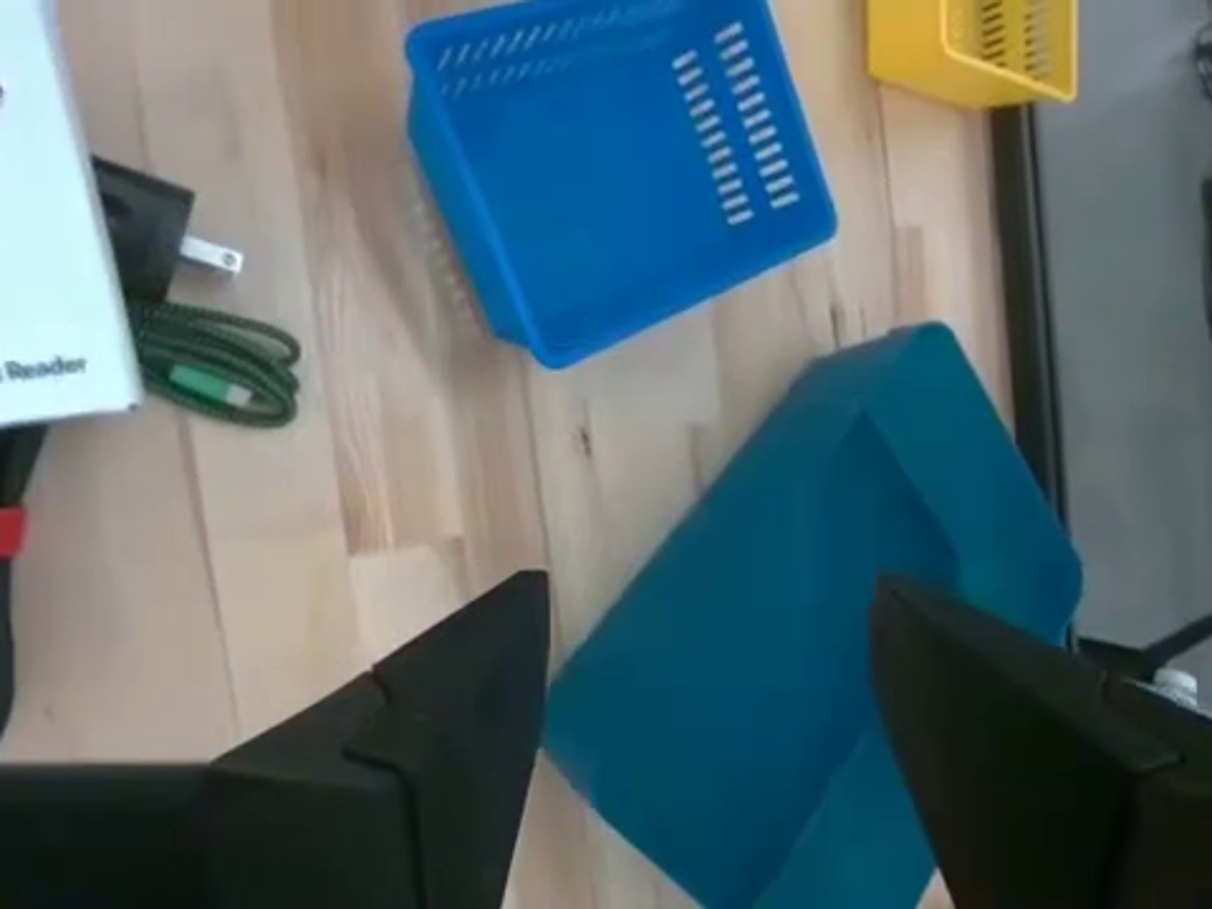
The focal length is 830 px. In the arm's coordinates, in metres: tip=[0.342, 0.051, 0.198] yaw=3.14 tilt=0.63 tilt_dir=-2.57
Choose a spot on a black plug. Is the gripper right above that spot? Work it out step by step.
Black plug: at (145, 203)
Spot straight below the gripper: (346, 493)
Offset right in the image ≈ -0.062 m
Offset up in the image ≈ 0.087 m
Image right, in the arm's axes = (cos(yaw), sin(yaw)) = (cos(3.14), sin(3.14)) = (-1.000, 0.002)
Image up, in the arm's axes = (-sin(yaw), cos(yaw)) = (-0.002, -1.000)
Move = offset right · image right + offset up · image up = -0.062 · (-1.000, 0.002) + 0.087 · (-0.002, -1.000) = (0.062, -0.087) m
Target = tip + move = (0.342, 0.051) + (0.062, -0.087) = (0.404, -0.036) m
Distance to move = √(0.062² + (-0.087)²) = 0.107 m
Lined up (within 0.02 m)? 0.107 ≥ 0.02, so no
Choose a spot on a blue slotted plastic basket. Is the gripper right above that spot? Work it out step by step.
Blue slotted plastic basket: at (612, 137)
Spot straight below the gripper: (346, 493)
Offset right in the image ≈ 0.112 m
Offset up in the image ≈ 0.147 m
Image right, in the arm's axes = (cos(yaw), sin(yaw)) = (cos(3.14), sin(3.14)) = (-1.000, 0.002)
Image up, in the arm's axes = (-sin(yaw), cos(yaw)) = (-0.002, -1.000)
Move = offset right · image right + offset up · image up = 0.112 · (-1.000, 0.002) + 0.147 · (-0.002, -1.000) = (-0.112, -0.147) m
Target = tip + move = (0.342, 0.051) + (-0.112, -0.147) = (0.230, -0.096) m
Distance to move = √((-0.112)² + (-0.147)²) = 0.185 m
Lined up (within 0.02 m)? 0.185 ≥ 0.02, so no
